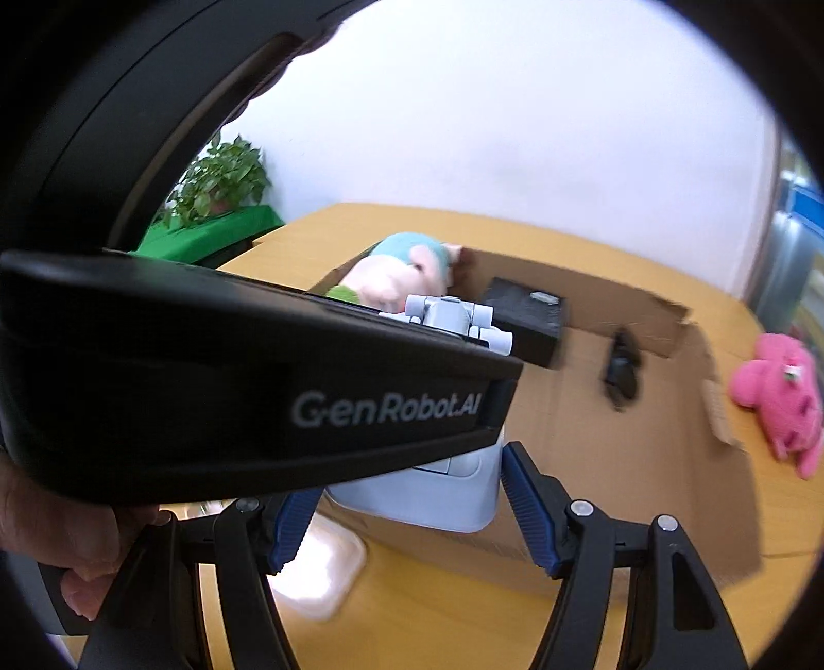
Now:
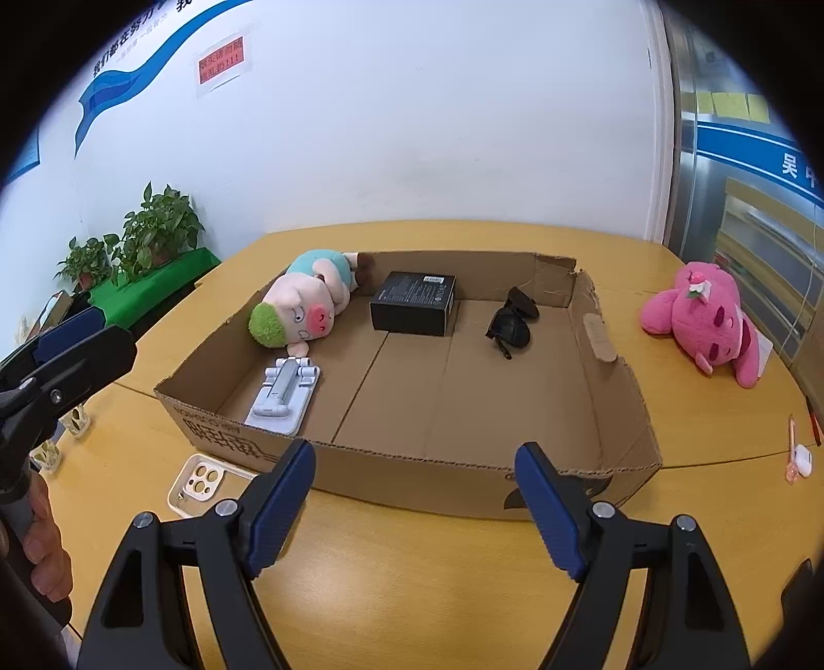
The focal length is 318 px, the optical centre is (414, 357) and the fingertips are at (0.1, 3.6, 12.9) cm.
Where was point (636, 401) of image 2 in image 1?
[749, 495]
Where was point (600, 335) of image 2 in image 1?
[720, 410]
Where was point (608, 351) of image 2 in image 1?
[725, 430]
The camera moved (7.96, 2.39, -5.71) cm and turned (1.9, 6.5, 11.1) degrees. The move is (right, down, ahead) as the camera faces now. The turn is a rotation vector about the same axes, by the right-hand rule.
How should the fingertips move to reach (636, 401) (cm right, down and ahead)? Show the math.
In image 1: (749, 495)
Lens distortion: too large to triangulate
Estimated depth ≈ 20.9 cm
Right of the camera ≈ 17.9 cm
Down from the camera ≈ 3.6 cm
From the fingertips = (right, down, depth) - fingertips = (17.9, 3.6, 20.9) - (0.1, 3.6, 12.9) = (17.8, 0.0, 8.0) cm
Is that point where the fingertips would close? no
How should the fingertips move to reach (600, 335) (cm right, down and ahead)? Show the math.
In image 1: (720, 410)
Lens distortion: too large to triangulate
Estimated depth ≈ 28.2 cm
Right of the camera ≈ 18.9 cm
Down from the camera ≈ -2.2 cm
From the fingertips = (right, down, depth) - fingertips = (18.9, -2.2, 28.2) - (0.1, 3.6, 12.9) = (18.8, -5.8, 15.3) cm
Is that point where the fingertips would close? no
